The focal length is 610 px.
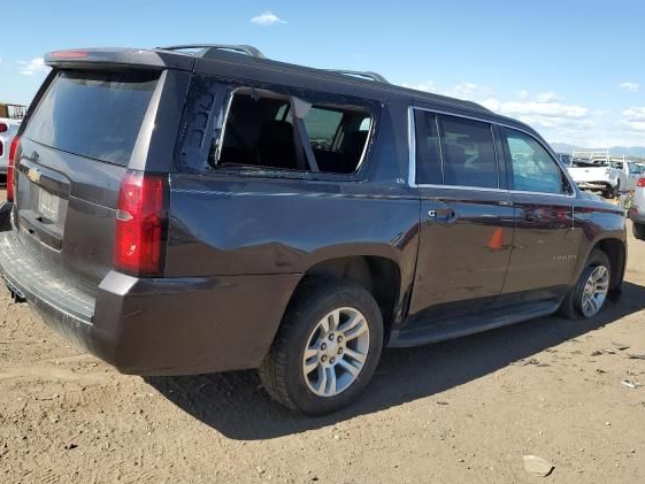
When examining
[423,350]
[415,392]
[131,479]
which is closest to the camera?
[131,479]

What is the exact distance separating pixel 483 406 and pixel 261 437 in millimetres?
1460

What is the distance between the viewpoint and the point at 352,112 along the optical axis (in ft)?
11.9

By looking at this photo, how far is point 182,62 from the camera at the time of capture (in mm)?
2816

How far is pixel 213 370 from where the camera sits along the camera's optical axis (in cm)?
305

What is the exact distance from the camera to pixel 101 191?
9.22ft

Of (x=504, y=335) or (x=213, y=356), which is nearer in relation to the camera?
(x=213, y=356)

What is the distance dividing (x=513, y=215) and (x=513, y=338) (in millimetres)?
1268

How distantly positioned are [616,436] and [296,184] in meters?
2.40

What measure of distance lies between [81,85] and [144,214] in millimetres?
1170

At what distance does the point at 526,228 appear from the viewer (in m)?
4.65

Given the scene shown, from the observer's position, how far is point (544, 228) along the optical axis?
4860 millimetres

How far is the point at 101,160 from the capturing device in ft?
9.63

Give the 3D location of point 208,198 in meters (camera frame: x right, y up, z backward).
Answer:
(-0.51, 0.20, -2.78)

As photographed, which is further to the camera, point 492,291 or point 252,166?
point 492,291

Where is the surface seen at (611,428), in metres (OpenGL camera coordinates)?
(1.75, -1.13, -3.68)

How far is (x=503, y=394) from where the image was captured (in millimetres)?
4027

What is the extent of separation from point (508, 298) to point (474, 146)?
1254 mm

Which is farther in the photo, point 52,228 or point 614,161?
point 614,161

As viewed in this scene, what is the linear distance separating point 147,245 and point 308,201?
0.87m

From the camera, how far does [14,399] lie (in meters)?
3.36

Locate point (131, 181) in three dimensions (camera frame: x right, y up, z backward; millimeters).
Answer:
(-827, 264, -2671)

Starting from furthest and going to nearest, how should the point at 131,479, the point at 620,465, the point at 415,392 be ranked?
the point at 415,392 > the point at 620,465 > the point at 131,479
